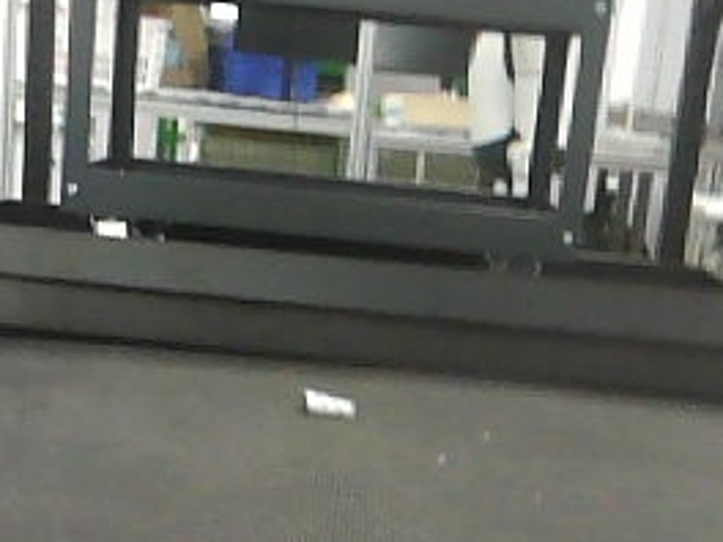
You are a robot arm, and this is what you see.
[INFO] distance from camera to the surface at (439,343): 103 cm
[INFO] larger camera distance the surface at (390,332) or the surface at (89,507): the surface at (390,332)
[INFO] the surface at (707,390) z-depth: 103 cm
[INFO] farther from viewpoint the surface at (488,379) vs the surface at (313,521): the surface at (488,379)
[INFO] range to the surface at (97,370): 95 cm
